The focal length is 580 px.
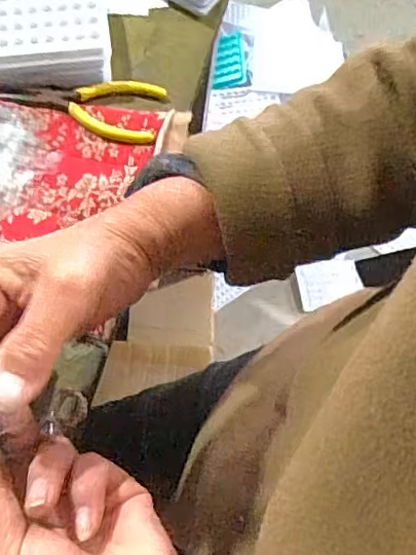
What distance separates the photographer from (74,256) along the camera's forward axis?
10.11 inches

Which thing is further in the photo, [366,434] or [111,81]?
[111,81]

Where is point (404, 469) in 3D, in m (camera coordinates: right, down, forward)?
(0.063, 0.062, 0.193)

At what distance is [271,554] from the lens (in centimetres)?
20.3

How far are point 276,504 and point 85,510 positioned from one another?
8.7 cm

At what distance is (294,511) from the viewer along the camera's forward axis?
201mm

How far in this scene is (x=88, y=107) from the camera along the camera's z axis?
0.428 meters

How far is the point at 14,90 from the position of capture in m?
0.430

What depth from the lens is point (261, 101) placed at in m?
0.923

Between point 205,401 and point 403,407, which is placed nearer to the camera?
point 403,407

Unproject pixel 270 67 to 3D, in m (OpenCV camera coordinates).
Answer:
(0.114, -0.388, 1.076)

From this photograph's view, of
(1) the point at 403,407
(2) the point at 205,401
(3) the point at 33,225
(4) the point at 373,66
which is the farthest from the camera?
(2) the point at 205,401

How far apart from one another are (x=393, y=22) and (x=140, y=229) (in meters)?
1.522

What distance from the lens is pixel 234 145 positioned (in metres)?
0.300

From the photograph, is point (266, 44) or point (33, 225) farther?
point (266, 44)

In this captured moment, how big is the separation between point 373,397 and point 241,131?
0.534 feet

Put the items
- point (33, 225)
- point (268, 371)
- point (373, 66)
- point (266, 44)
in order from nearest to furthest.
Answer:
point (373, 66) → point (33, 225) → point (268, 371) → point (266, 44)

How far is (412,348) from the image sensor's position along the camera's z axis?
19.1 cm

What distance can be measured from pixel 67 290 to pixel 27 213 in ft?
0.556

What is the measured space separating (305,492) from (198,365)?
661mm

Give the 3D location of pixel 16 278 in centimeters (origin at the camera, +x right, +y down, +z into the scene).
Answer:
(-8.6, 0.0, 25.5)

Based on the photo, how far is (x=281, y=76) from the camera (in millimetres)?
1080
